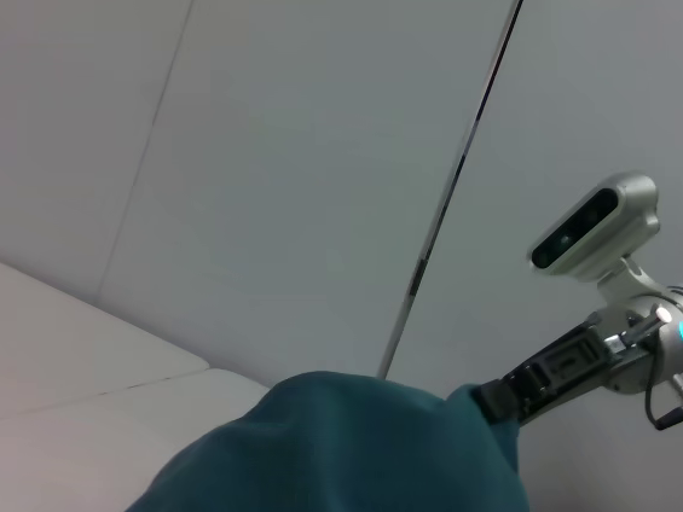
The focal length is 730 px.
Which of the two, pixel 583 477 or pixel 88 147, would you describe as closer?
pixel 583 477

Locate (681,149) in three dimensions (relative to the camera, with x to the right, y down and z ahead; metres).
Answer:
(0.317, -0.100, 0.705)

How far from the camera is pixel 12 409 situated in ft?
1.835

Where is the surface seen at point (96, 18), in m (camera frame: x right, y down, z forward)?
(-0.312, -0.303, 0.932)

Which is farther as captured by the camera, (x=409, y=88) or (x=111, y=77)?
(x=111, y=77)

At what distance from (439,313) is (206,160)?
33.4 cm

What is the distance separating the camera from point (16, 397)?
23.03 inches

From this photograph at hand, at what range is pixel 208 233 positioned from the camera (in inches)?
34.65

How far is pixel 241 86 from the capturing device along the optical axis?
0.864 metres

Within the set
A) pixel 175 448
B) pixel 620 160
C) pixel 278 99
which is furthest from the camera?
pixel 278 99

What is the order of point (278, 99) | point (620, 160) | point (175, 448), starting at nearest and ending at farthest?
1. point (175, 448)
2. point (620, 160)
3. point (278, 99)

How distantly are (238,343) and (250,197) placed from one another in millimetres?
174

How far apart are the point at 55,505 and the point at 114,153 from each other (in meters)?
0.564

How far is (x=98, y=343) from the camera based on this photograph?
0.789 metres

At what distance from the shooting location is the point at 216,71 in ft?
2.870

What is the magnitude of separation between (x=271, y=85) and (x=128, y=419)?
0.419 meters

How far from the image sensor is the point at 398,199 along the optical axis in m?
0.798

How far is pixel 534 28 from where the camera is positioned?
2.455 ft

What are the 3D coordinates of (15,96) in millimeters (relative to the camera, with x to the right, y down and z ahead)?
(-434, -214, 974)

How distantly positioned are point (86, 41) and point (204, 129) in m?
0.211

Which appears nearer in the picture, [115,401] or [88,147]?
[115,401]

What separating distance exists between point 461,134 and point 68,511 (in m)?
0.519

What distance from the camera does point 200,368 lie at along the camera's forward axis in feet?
2.728
